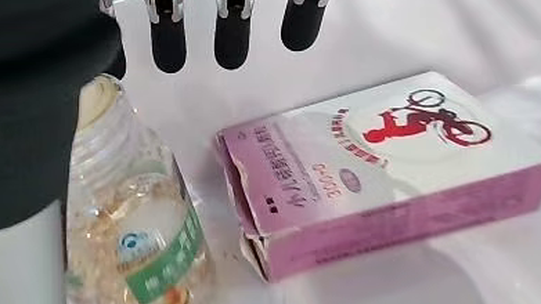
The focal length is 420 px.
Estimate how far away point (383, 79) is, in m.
0.211
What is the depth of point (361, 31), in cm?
19.7
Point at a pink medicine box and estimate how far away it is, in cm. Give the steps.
Position in the image: (381, 173)
Opposite edges: (237, 205), (518, 131)
Size in the image = sqrt((518 - 237)^2 + (205 - 131)^2) = 291 px
Real size: about 11.2 cm
Distance from the camera = focal length * real size / size in the image = 420 * 11.2 / 291 = 16.2 cm
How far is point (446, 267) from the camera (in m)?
0.150
